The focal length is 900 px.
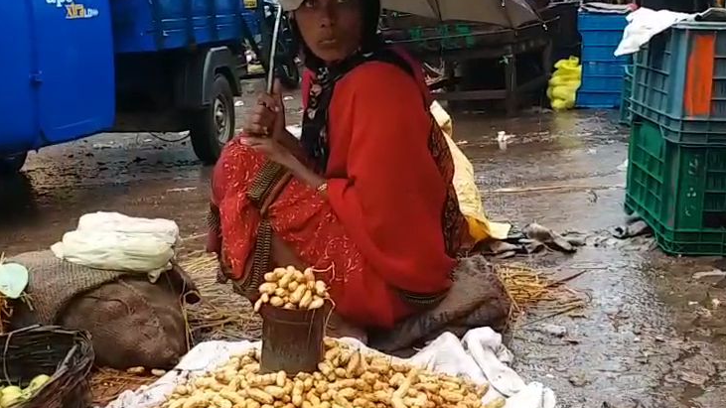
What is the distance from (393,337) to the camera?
350 cm

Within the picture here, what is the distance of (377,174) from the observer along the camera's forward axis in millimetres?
3123

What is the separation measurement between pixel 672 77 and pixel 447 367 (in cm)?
196

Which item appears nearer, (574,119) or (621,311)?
(621,311)

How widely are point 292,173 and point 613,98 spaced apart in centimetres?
710

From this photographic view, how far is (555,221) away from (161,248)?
2.70m

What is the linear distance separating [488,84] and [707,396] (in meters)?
7.35

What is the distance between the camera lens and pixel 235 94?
8.01 meters

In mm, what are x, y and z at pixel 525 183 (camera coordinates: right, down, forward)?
(1136, -148, 6382)

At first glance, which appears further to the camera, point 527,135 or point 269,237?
point 527,135

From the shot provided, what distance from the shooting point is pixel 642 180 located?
16.4 ft

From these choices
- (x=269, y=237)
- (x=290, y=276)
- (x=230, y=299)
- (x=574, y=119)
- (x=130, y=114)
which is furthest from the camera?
(x=574, y=119)

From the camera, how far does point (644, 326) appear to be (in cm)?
373

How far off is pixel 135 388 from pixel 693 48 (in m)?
2.87

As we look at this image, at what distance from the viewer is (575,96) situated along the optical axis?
9.86 m

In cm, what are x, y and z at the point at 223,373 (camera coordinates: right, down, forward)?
(-45, 55, 291)

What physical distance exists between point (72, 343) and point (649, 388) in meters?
1.97

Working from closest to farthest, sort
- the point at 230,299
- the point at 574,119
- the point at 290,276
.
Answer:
the point at 290,276
the point at 230,299
the point at 574,119

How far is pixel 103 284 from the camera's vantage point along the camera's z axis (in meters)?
3.28

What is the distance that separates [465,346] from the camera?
3425 millimetres

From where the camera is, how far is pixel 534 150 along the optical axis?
761 cm

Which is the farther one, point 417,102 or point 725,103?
point 725,103

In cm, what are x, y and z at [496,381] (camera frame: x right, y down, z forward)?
(45, 61, 315)
